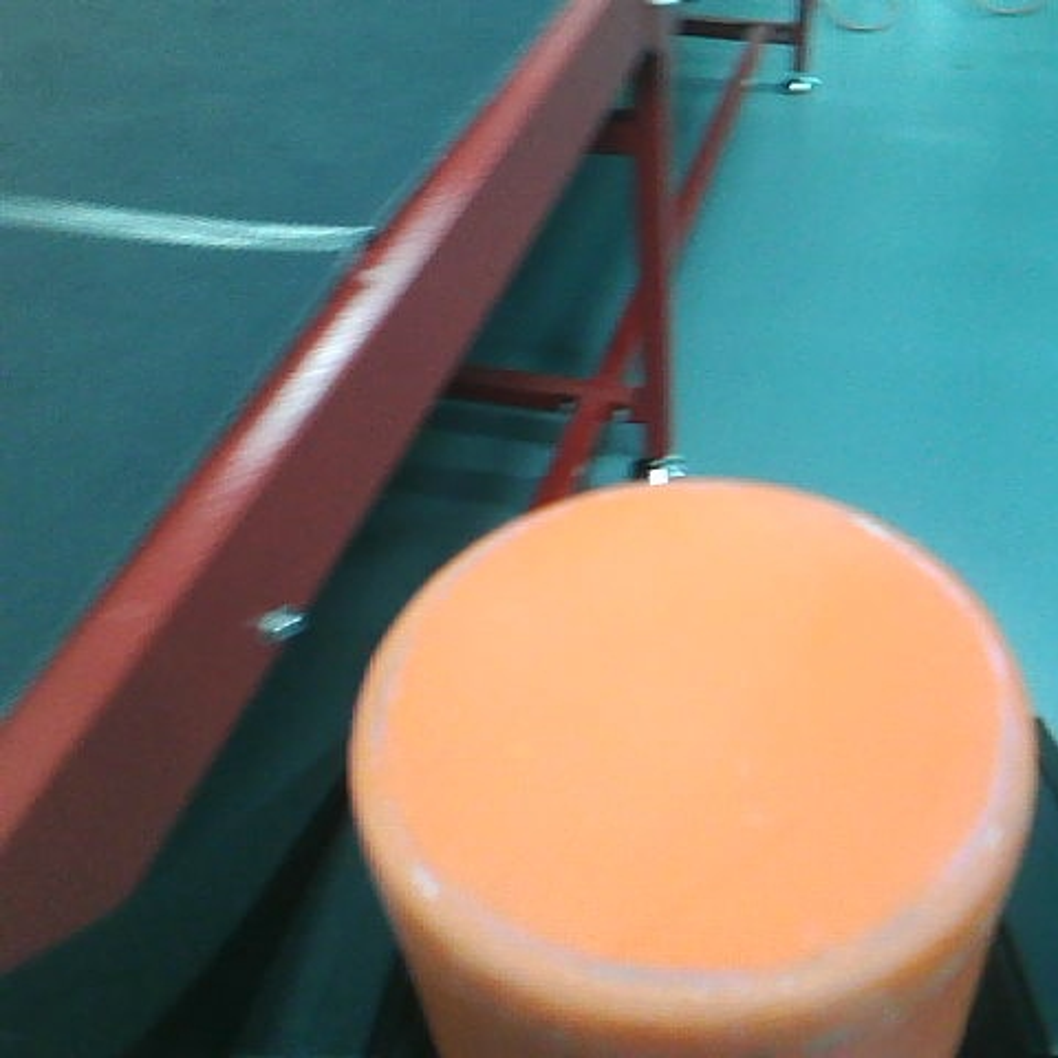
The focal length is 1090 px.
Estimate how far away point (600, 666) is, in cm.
8.7
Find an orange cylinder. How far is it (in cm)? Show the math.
Pixel: (695, 752)
Edge pixels: (349, 768), (1034, 768)
Span in pixels = 1034 - 349 = 685 px
True span ≈ 5.1 cm
Distance from the camera = focal length * true span / span in pixels = 1090 * 5.1 / 685 = 8.1 cm
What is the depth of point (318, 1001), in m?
0.08
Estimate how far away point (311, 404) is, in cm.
55.7
